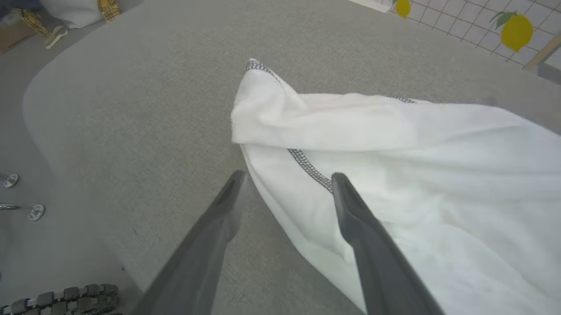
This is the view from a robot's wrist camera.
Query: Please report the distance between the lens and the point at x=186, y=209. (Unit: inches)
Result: 8.2 inches
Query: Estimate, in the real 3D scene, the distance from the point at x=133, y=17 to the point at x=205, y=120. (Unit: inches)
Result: 12.2 inches
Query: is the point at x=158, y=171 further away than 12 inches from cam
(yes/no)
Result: No
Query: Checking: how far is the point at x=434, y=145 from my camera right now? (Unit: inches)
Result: 5.9 inches
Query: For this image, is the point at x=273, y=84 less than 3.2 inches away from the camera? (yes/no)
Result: No
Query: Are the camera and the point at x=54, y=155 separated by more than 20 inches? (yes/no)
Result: No
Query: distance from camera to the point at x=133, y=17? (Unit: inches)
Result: 15.0 inches
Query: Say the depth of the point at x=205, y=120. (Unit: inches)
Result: 9.7 inches
